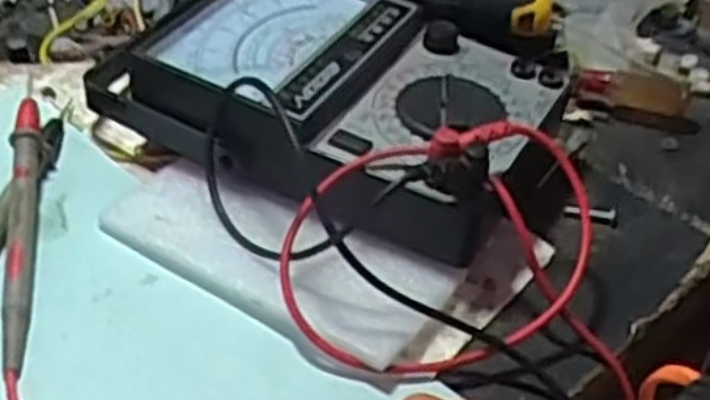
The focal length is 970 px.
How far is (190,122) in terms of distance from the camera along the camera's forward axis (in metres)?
0.399

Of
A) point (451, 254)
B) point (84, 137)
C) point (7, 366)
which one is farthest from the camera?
point (84, 137)

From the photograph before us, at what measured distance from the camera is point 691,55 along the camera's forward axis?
0.524m

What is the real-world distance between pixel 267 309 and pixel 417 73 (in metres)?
0.128

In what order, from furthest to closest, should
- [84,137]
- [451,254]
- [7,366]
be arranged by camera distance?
[84,137]
[451,254]
[7,366]

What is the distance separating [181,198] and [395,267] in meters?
0.093

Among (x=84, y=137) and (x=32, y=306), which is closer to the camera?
(x=32, y=306)

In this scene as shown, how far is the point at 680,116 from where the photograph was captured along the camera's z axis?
0.484 meters

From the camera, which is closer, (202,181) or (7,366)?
(7,366)

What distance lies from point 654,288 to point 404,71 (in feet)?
0.453

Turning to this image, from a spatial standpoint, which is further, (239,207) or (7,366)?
(239,207)

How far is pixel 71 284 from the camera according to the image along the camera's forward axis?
1.202ft

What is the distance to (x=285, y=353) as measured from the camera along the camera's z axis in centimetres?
35.3

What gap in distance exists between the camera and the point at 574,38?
0.508 metres

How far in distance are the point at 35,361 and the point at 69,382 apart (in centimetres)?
1.5

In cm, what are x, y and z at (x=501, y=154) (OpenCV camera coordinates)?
(5.9, -1.8, 39.1)

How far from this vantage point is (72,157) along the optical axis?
1.367 ft

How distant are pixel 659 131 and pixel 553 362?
0.159 meters

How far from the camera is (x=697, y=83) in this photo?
19.94 inches

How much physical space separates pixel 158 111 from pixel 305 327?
120 mm

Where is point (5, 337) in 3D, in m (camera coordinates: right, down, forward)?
(-0.124, 0.049, 0.342)

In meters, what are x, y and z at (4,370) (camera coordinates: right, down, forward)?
(-0.122, 0.060, 0.335)

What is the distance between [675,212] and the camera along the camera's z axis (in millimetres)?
435
